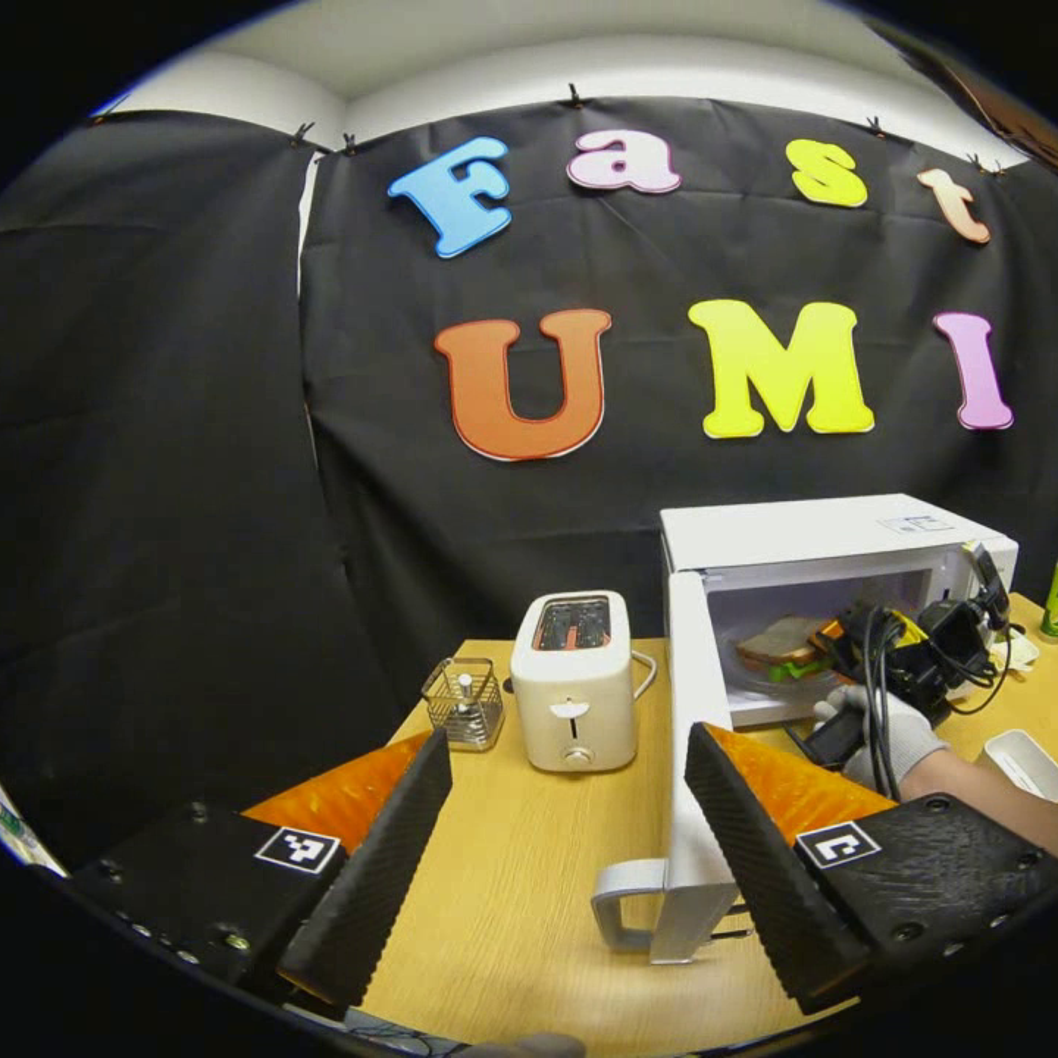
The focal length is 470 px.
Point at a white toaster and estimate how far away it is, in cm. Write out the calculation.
Location: (573, 684)
Edge pixels: (512, 684), (632, 680)
Span in the image = √((632 − 512)² + (684 − 680)²) = 120 px
True span ≈ 11.2 cm
Distance from the camera = focal length × true span / span in the image = 470 × 11.2 / 120 = 43.9 cm
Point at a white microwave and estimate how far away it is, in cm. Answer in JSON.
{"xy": [829, 535], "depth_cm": 46.1}
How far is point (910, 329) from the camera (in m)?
0.671
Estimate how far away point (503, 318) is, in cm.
73.0
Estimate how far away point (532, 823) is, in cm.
37.5
